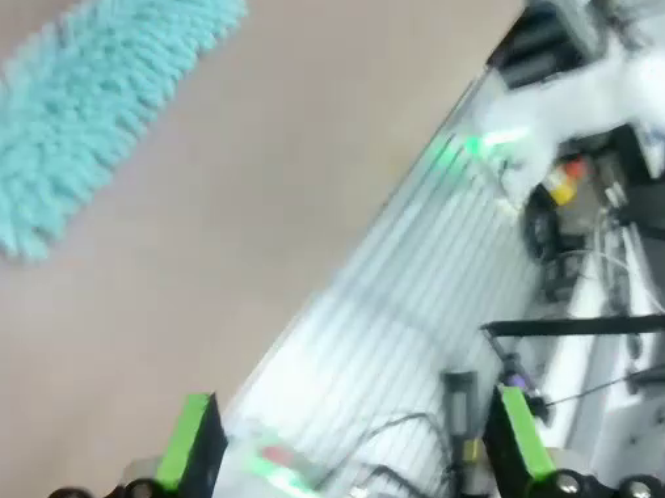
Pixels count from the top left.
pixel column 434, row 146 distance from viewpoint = 788 millimetres
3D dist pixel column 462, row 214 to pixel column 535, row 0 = 1302 millimetres
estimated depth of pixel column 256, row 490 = 464 millimetres
